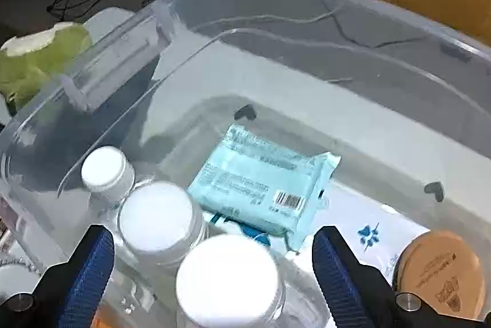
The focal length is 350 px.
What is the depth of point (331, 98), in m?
0.453
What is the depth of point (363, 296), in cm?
7.9
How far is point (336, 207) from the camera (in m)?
0.340
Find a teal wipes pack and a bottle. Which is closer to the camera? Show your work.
Teal wipes pack: pixel (257, 182), depth ≈ 34.4 cm
Bottle: pixel (250, 313), depth ≈ 9.0 cm
Compare the depths: 9.0 < 34.4
Answer: bottle
